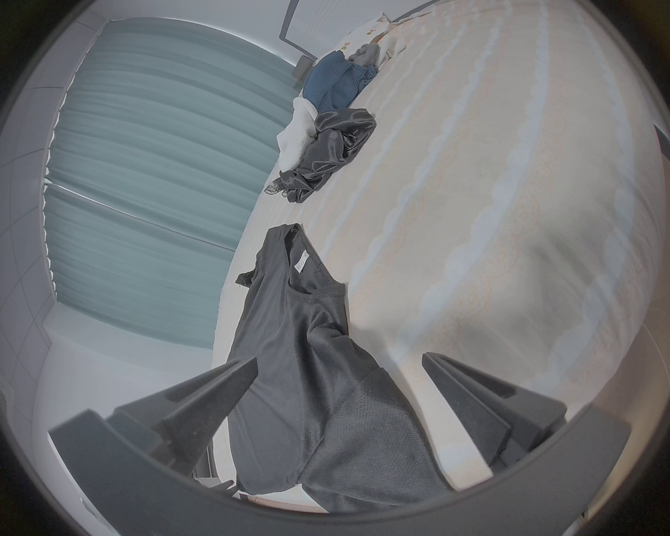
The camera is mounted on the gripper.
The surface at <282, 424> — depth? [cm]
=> around 18.1 cm
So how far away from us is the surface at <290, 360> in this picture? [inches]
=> around 8.3 in
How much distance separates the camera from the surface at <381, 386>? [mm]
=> around 98 mm
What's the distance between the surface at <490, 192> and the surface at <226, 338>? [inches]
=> around 33.8 in
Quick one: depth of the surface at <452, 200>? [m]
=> around 0.112 m
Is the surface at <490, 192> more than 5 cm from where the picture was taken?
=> yes
